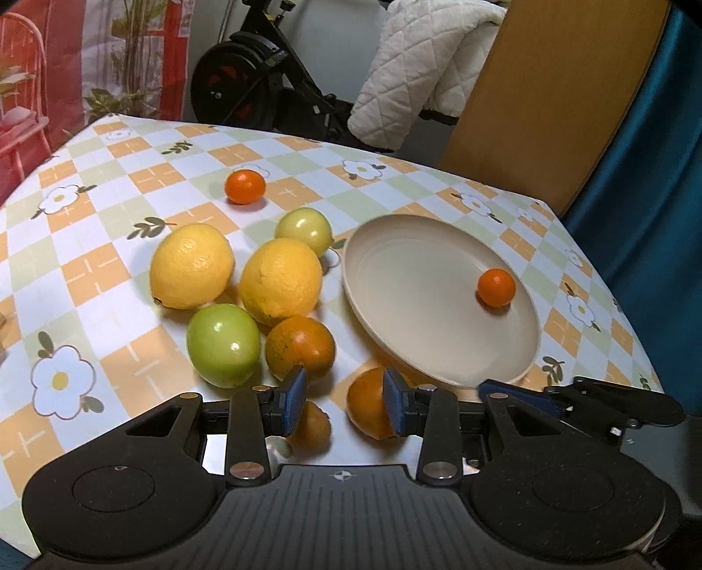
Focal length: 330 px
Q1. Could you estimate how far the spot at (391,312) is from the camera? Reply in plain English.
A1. The spot at (391,312) has a depth from the camera of 26.1 cm.

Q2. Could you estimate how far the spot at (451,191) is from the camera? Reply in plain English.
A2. The spot at (451,191) has a depth from the camera of 45.9 cm.

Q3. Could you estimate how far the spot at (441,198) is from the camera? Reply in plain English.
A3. The spot at (441,198) has a depth from the camera of 43.1 cm.

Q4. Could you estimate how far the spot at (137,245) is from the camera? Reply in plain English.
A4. The spot at (137,245) has a depth from the camera of 24.3 cm.

